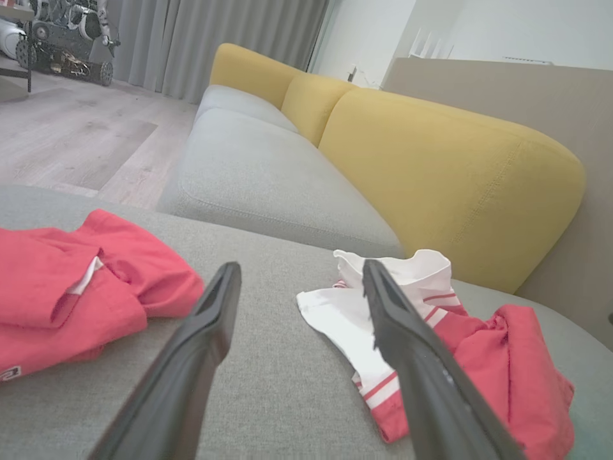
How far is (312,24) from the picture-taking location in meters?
3.278

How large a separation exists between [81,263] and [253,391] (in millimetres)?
150

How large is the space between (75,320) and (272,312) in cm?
16.4

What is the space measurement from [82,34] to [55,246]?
324.2 cm

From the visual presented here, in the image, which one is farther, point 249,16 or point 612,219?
point 249,16

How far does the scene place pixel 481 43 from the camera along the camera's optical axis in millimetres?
1547

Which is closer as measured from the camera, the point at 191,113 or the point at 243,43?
the point at 191,113

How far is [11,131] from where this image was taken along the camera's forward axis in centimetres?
126.9

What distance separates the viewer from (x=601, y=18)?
1.040 meters

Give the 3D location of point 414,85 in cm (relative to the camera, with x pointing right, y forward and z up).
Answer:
(52.5, 154.6, 70.2)

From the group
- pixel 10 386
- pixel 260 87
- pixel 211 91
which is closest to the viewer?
pixel 10 386

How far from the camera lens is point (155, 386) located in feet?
0.202

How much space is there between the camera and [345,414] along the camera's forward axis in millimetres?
229

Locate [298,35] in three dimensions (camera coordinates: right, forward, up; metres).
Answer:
(-0.084, 3.296, 2.021)

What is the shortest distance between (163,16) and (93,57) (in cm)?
79.6

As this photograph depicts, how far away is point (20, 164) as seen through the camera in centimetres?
107.3

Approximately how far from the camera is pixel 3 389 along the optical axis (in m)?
0.164

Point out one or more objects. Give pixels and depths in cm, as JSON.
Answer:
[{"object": "yellow backrest", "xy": [453, 172], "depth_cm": 73.8}]
